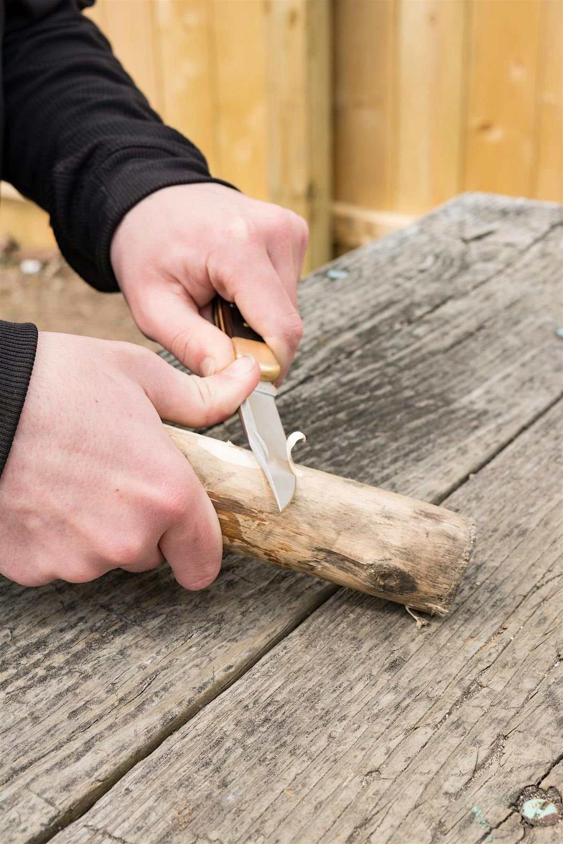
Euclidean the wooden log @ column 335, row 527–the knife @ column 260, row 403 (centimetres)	8.5
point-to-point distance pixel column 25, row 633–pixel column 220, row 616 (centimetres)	8.9
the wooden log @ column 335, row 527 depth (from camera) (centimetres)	55.5
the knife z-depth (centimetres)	60.5
